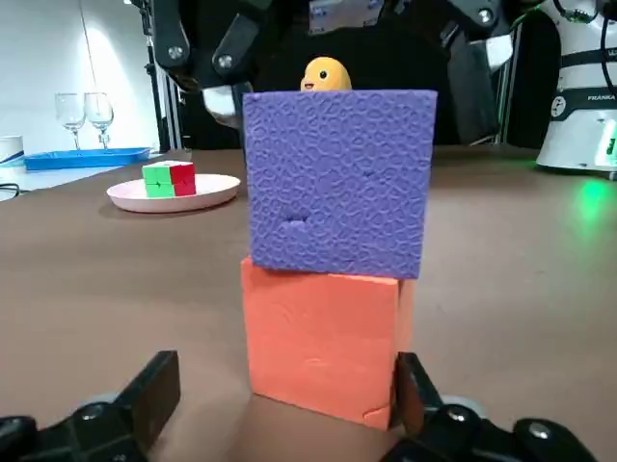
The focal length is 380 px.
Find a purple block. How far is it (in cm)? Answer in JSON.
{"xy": [339, 159], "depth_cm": 11.9}
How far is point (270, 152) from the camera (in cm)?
12.2
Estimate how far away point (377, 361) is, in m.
0.138
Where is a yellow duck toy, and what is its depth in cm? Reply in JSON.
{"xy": [326, 74], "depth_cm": 81.7}
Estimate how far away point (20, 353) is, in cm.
19.7
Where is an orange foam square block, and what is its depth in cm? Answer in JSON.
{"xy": [326, 334], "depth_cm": 14.2}
